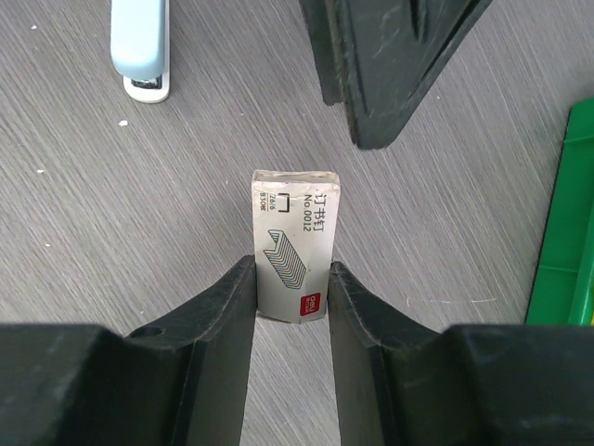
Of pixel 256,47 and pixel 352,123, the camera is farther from pixel 256,47.
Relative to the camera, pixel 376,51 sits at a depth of 106 mm.
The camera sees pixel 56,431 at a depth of 31 mm.
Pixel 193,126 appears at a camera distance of 266 mm.
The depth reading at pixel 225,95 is 272 mm.
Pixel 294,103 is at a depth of 287 mm.
